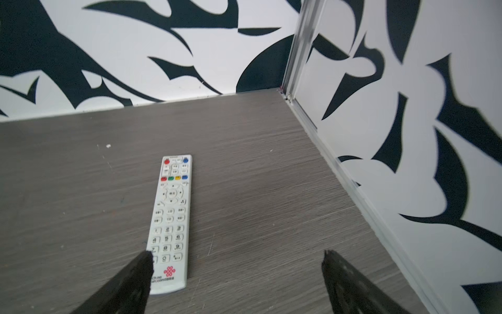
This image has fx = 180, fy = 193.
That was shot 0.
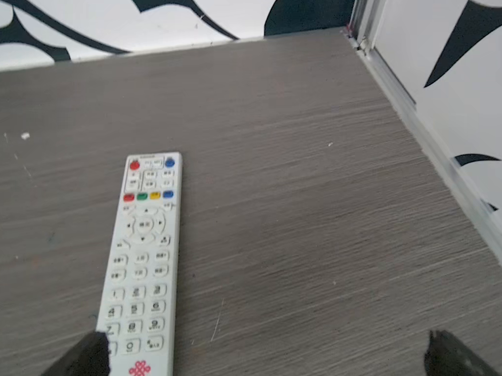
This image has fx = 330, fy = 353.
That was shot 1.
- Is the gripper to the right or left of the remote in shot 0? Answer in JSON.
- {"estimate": "right"}
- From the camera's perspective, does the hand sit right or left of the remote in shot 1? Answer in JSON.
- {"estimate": "right"}
